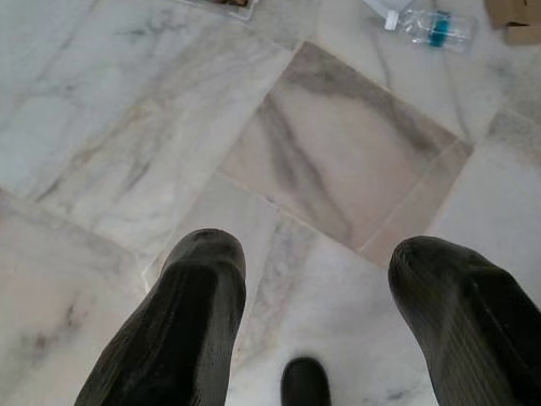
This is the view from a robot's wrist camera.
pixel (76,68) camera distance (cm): 73.3
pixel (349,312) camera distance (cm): 64.6
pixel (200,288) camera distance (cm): 6.9
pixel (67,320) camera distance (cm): 66.2
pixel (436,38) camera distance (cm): 66.8
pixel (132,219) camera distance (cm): 68.5
